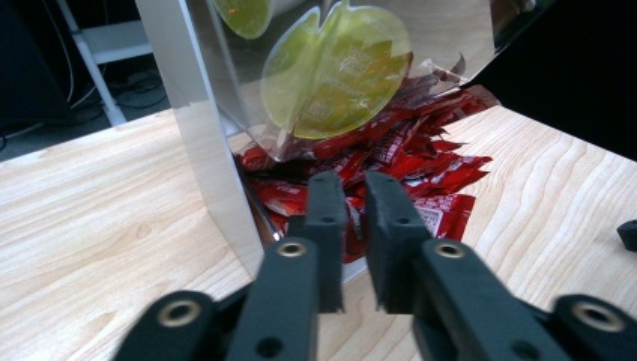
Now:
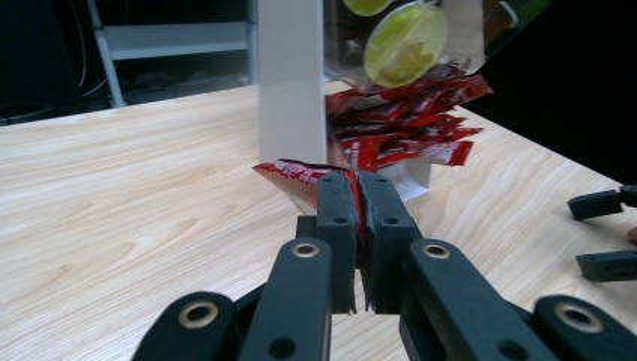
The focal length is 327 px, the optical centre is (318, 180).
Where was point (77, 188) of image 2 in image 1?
out of view
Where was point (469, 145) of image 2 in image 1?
[469, 198]
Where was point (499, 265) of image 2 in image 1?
hidden
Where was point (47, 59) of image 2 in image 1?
[26, 73]
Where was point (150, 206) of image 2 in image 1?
[58, 297]
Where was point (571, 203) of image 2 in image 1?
[620, 230]
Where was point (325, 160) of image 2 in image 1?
[257, 238]
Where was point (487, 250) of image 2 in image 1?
hidden
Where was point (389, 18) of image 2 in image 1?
[288, 40]
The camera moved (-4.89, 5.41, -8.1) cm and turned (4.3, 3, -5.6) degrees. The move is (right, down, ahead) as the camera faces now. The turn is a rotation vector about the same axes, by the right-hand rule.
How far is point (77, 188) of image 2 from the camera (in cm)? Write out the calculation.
In image 1: out of view, so can't triangulate
Estimated depth ≈ 29.2 cm
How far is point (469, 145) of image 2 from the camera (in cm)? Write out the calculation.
In image 1: (469, 198)
Lens distortion: small
Without the rotation = (469, 198) rotated by (-4.3, -3, 5.6) degrees = (446, 236)
Disparity in y = 236 - 145 = 91 px
Pixels from centre = 236 - 180 = 56 px
Depth = (focal length × move down - pixels from centre × move ahead) / disparity = (327 × 5.41 - 56 × (-8.1)) / 91 = (1769.07 - (-453.6)) / 91 = 2222.67 / 91 = 24.4 cm
